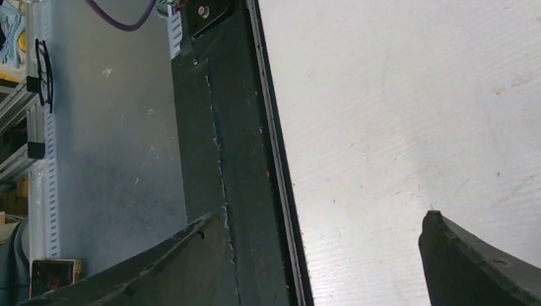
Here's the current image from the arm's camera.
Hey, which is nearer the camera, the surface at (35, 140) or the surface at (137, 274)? The surface at (137, 274).
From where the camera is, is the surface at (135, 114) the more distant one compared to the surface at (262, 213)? Yes.
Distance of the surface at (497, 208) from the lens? 260 mm.
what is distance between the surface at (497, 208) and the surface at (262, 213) 214 mm.
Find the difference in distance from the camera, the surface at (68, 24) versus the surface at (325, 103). 408 mm.
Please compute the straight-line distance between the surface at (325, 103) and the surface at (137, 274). 294 mm.
